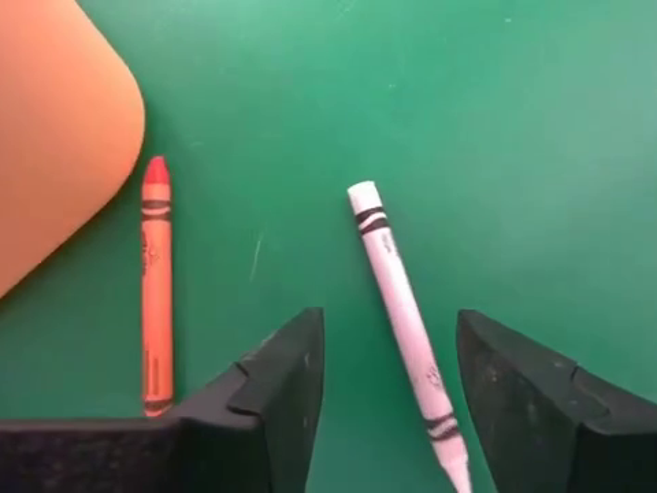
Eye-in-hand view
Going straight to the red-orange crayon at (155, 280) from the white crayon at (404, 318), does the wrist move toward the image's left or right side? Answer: left
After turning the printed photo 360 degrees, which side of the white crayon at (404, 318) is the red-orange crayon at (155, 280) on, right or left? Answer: left
